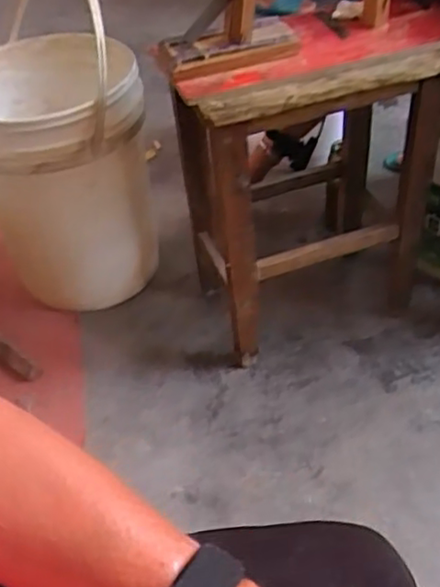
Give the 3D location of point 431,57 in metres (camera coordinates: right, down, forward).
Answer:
(0.259, -0.288, 0.817)

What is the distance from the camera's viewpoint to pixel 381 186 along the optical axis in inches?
55.95

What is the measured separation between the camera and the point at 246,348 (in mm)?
1003

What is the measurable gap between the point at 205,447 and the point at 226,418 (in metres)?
0.060

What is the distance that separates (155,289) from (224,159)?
46.7cm

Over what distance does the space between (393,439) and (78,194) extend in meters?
0.591

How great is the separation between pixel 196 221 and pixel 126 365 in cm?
26.3

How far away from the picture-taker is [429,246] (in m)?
1.126

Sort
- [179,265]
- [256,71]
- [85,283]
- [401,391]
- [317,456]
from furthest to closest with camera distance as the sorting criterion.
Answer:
1. [179,265]
2. [85,283]
3. [401,391]
4. [317,456]
5. [256,71]

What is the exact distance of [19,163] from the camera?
0.963 m

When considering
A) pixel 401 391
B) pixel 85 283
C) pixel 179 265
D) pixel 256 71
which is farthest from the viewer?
pixel 179 265

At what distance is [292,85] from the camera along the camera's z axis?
78.9 cm

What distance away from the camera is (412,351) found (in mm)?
1045

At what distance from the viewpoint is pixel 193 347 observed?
1088 mm

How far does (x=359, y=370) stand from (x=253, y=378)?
0.167 metres

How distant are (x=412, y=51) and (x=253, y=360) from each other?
19.30 inches

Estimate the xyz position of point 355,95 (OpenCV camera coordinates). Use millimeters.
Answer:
(164, -237, 800)

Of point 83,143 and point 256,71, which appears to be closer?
point 256,71

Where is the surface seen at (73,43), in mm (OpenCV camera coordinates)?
(-262, -447, 1195)

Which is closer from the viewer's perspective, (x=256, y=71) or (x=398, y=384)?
(x=256, y=71)

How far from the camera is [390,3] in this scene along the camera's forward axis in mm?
889

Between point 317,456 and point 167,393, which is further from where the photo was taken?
point 167,393

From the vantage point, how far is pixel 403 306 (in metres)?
1.124
